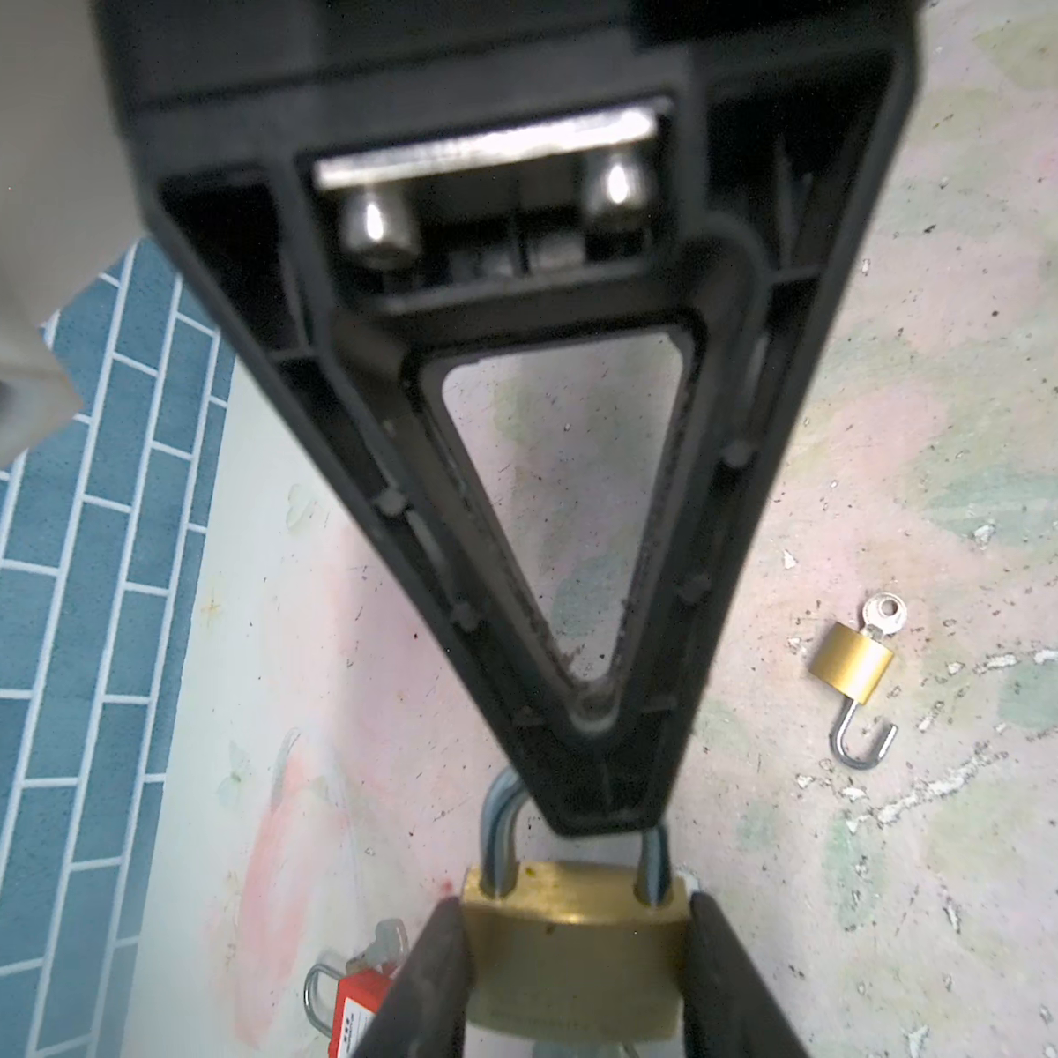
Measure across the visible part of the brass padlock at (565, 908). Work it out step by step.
Real size ≈ 3.4 cm
Edge pixels: (462, 898), (689, 920)
Size in pixels = sqrt((689 - 462)^2 + (920 - 898)^2) = 228 px
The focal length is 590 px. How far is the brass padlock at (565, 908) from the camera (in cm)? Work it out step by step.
Depth = focal length * real size / size in pixels = 590 * 3.4 / 228 = 8.8 cm
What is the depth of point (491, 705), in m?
0.072
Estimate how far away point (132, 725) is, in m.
0.519
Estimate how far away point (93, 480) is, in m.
0.508
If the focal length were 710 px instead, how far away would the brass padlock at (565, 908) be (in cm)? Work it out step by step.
Depth = focal length * real size / size in pixels = 710 * 3.4 / 228 = 10.6 cm
